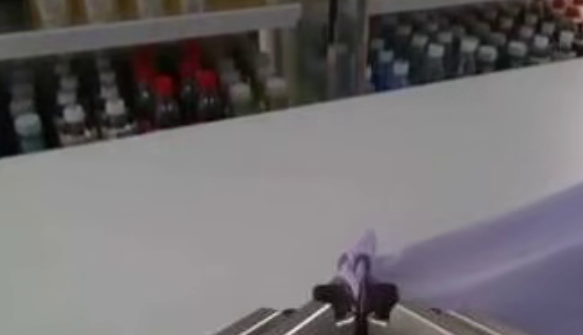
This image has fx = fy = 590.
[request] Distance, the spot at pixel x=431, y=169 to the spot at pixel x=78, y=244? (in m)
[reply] 0.258
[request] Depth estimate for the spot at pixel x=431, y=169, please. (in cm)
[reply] 45.4
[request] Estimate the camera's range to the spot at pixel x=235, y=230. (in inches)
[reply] 15.5
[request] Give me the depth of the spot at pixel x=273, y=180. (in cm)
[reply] 44.1
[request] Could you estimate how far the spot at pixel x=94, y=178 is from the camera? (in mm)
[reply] 443
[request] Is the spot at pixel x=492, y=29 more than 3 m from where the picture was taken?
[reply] Nope
